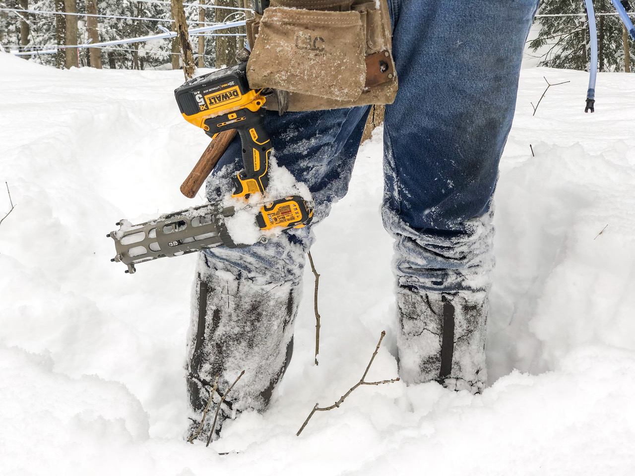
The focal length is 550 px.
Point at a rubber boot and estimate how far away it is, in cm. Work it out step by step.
Position in the image: (237, 341)
Opposite edges: (213, 439), (251, 278)
Size in the image = sqrt((251 - 213)**2 + (439 - 278)**2) = 165 px
Physical size ~ 25.8 cm
Depth = focal length * physical size / size in the image = 550 * 25.8 / 165 = 86.0 cm
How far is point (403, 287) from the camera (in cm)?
90.2
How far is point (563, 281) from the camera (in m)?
0.95
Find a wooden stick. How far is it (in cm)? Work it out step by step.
Position in the image: (316, 306)
Opposite edges: (310, 251), (317, 364)
Size in the image = sqrt((317 - 310)**2 + (364 - 251)**2) = 113 px
Physical size ~ 20.3 cm
Depth = focal length * physical size / size in the image = 550 * 20.3 / 113 = 98.8 cm
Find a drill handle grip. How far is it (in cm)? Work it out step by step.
Position in the image: (249, 148)
Opposite edges: (238, 110), (258, 192)
Size in the image = sqrt((258 - 238)**2 + (192 - 110)**2) = 84 px
Physical size ~ 11.3 cm
Depth = focal length * physical size / size in the image = 550 * 11.3 / 84 = 74.0 cm
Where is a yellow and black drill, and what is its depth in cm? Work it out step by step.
Position in the image: (207, 221)
Opposite edges: (133, 272), (258, 89)
Size in the image = sqrt((258 - 133)**2 + (272 - 89)**2) = 222 px
Physical size ~ 30.7 cm
Depth = focal length * physical size / size in the image = 550 * 30.7 / 222 = 76.1 cm
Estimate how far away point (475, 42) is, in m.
0.68
